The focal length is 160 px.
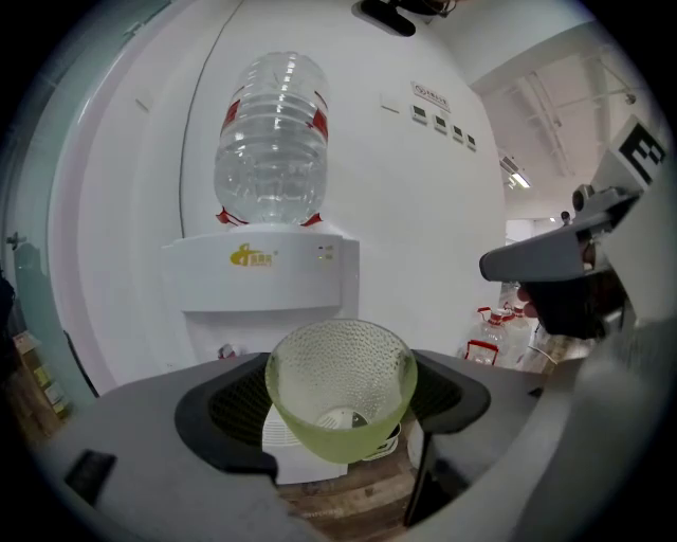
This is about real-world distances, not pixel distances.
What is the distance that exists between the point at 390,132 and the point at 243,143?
583mm

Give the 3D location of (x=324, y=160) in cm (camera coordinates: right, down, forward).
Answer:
(-3.1, -23.7, 29.9)

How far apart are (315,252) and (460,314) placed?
0.908 m

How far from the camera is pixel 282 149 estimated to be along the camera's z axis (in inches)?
8.67

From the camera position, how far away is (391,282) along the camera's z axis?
585 mm

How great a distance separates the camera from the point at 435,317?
2.216ft

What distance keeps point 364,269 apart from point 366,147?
17.56 inches

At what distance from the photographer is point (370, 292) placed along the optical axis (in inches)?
22.29

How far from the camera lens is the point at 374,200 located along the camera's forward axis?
0.525 meters

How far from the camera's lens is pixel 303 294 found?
0.214 metres

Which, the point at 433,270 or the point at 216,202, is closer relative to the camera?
the point at 216,202

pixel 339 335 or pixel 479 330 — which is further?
pixel 479 330

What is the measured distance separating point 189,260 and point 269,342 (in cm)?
17.2

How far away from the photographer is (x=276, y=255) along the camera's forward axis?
0.199 metres

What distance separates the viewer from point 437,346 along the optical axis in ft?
2.350

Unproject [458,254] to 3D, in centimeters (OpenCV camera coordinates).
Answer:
(58.1, -8.2, 66.7)

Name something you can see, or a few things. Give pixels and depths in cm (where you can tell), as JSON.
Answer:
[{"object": "white water dispenser", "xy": [264, 274]}, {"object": "cup", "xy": [342, 386], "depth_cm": 9.4}]

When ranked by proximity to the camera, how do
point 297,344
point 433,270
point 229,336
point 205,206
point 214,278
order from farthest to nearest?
1. point 433,270
2. point 205,206
3. point 229,336
4. point 214,278
5. point 297,344
